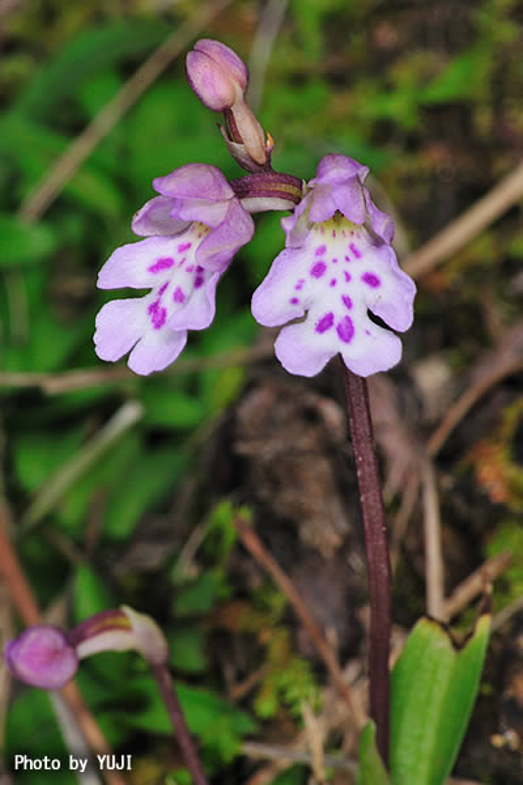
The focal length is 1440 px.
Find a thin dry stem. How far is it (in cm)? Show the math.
Location: (302, 614)
Edge pixels: (239, 517), (365, 721)
Size in pixels = √((365 - 239)² + (721 - 517)²) = 240 px
Real size ≈ 2.1 cm
Depth = focal length · real size / size in pixels = 1440 · 2.1 / 240 = 12.6 cm
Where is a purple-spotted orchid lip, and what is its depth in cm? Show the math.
Location: (336, 279)
Edge pixels: (315, 373), (339, 156)
Size in pixels = √((339 - 315)² + (373 - 156)²) = 218 px
Real size ≈ 1.5 cm
Depth = focal length · real size / size in pixels = 1440 · 1.5 / 218 = 9.9 cm
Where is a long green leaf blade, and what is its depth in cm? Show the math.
Location: (433, 701)
Edge pixels: (412, 781), (481, 616)
Size in pixels = √((481 - 412)² + (781 - 616)²) = 179 px
Real size ≈ 1.4 cm
Depth = focal length · real size / size in pixels = 1440 · 1.4 / 179 = 11.3 cm
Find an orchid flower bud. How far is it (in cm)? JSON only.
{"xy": [228, 98], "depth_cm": 10.2}
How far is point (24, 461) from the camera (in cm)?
16.3
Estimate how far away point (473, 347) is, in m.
0.164
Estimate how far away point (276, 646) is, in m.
0.138
